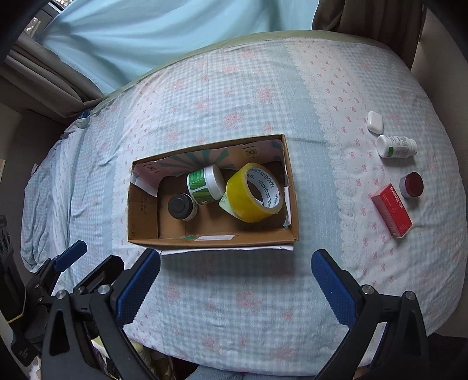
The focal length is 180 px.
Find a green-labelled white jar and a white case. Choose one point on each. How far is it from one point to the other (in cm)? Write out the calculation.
Green-labelled white jar: pixel (204, 184), depth ≈ 31.8 cm
White case: pixel (374, 121), depth ≈ 28.9 cm
Offset in the image plane ≈ 40.8 cm
Depth offset = 31.8 − 28.9 = 2.9 cm
Straight-line distance = √(offset in the image plane² + depth offset²) = √(40.8² + 2.9²) = 40.9 cm
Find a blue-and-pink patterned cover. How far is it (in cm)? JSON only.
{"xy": [234, 87], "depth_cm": 41.7}
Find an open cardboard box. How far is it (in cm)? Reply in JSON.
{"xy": [134, 213], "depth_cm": 33.6}
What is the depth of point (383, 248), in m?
0.262
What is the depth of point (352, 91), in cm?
32.3
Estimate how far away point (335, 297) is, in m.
0.075
